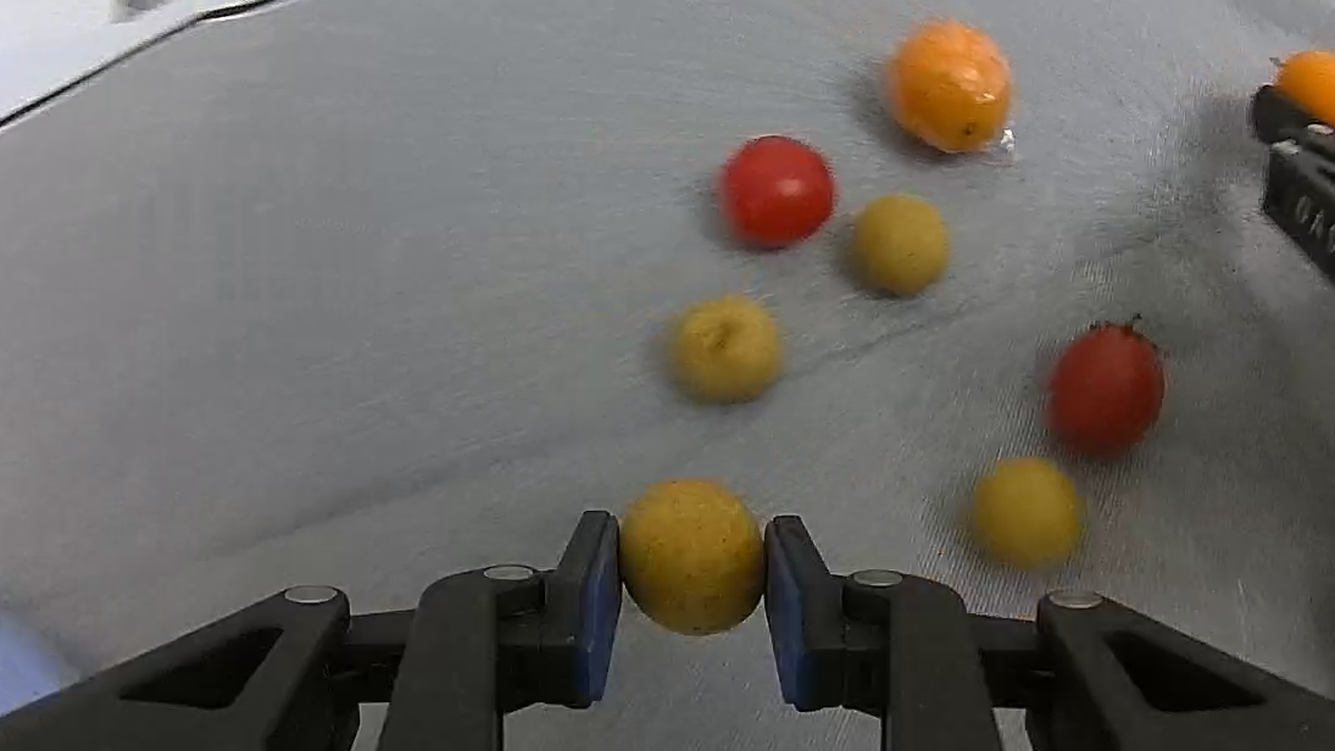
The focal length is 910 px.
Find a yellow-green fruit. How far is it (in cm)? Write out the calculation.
Location: (901, 244)
Endpoints: (875, 198), (921, 291)
Size in pixels = √((921 − 875)² + (291 − 198)²) = 104 px
Real size ≈ 2.7 cm
Depth = focal length × real size / size in pixels = 910 × 2.7 / 104 = 23.6 cm
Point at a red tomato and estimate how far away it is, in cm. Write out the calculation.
Location: (776, 192)
Endpoints: (722, 217), (829, 164)
Size in pixels = √((829 − 722)² + (217 − 164)²) = 119 px
Real size ≈ 3.2 cm
Depth = focal length × real size / size in pixels = 910 × 3.2 / 119 = 24.5 cm
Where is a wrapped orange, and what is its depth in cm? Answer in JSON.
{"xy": [950, 85], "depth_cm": 24.5}
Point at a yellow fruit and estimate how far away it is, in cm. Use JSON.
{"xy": [690, 557], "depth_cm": 13.0}
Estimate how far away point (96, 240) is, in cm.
25.7
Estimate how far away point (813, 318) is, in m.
0.240
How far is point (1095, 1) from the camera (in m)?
0.292
